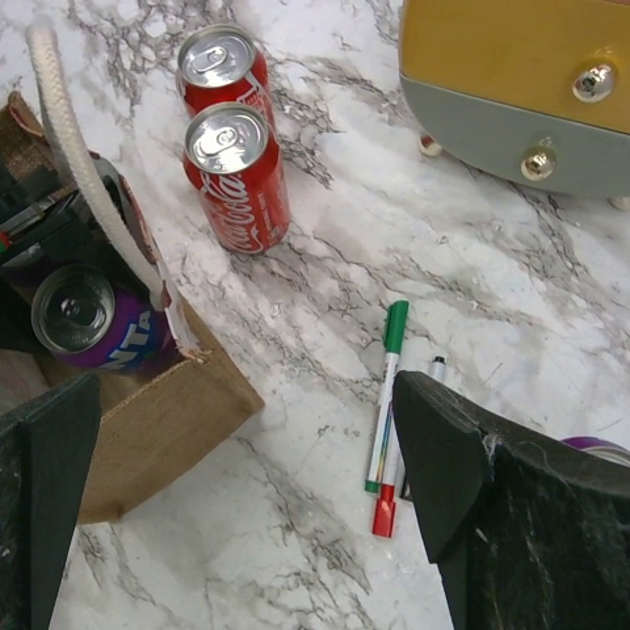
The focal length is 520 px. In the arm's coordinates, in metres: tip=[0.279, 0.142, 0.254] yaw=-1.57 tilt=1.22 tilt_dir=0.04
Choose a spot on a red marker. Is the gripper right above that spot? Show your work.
Red marker: at (385, 513)
Spot straight below the gripper: (295, 452)
Gap right in the picture ~ 0.060 m
Gap up in the picture ~ -0.043 m
Picture right, in the arm's axes = (cos(yaw), sin(yaw)) = (cos(-1.57), sin(-1.57)) = (0.001, -1.000)
Picture up, in the arm's axes = (-sin(yaw), cos(yaw)) = (1.000, 0.001)
Move = gap right * picture right + gap up * picture up = 0.060 * (0.001, -1.000) + (-0.043) * (1.000, 0.001) = (-0.043, -0.060) m
Target = tip + move = (0.279, 0.142) + (-0.043, -0.060) = (0.236, 0.082) m
Distance to move = sqrt((-0.043)**2 + (-0.060)**2) = 0.074 m
Lined up (within 0.02 m)? 0.074 >= 0.02, so no
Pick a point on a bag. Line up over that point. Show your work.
Bag: at (156, 421)
Spot straight below the gripper: (295, 452)
Gap right in the picture ~ -0.068 m
Gap up in the picture ~ 0.007 m
Picture right, in the arm's axes = (cos(yaw), sin(yaw)) = (cos(-1.57), sin(-1.57)) = (0.001, -1.000)
Picture up, in the arm's axes = (-sin(yaw), cos(yaw)) = (1.000, 0.001)
Move = gap right * picture right + gap up * picture up = -0.068 * (0.001, -1.000) + 0.007 * (1.000, 0.001) = (0.007, 0.068) m
Target = tip + move = (0.279, 0.142) + (0.007, 0.068) = (0.286, 0.210) m
Distance to move = sqrt(0.007**2 + 0.068**2) = 0.068 m
Lined up already (within 0.02 m)? 0.068 >= 0.02, so no
